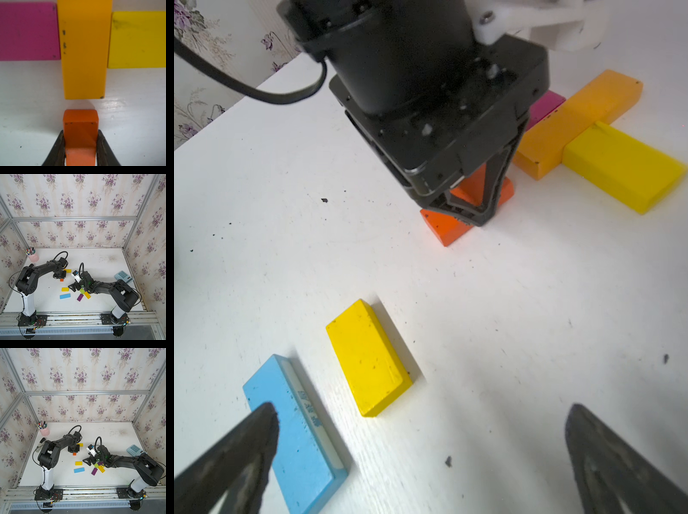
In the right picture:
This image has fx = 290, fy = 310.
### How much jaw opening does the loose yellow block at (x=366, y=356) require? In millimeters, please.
33 mm

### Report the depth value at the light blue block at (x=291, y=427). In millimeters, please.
168 mm

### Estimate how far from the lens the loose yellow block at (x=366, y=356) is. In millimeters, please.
171 mm

